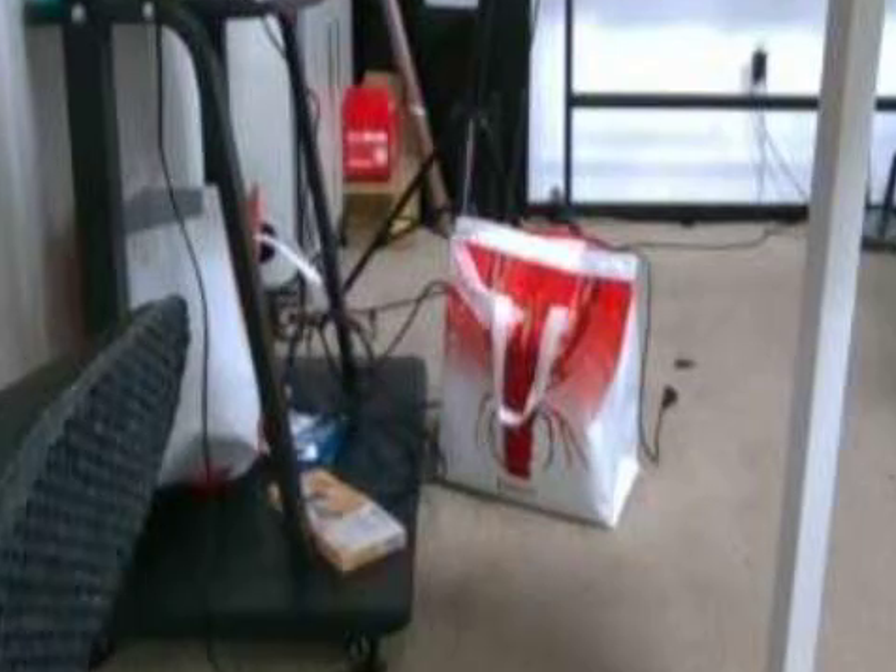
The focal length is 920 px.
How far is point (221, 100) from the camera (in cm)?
97.6
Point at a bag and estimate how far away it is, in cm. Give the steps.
Pixel: (544, 309)
Edges: (445, 367), (638, 378)
Size in the image = √((638 - 445)² + (378 - 367)²) = 193 px
Physical size ≈ 29.4 cm
Depth = focal length × physical size / size in the image = 920 × 29.4 / 193 = 140.1 cm
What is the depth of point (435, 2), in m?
2.81
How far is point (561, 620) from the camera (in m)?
1.18
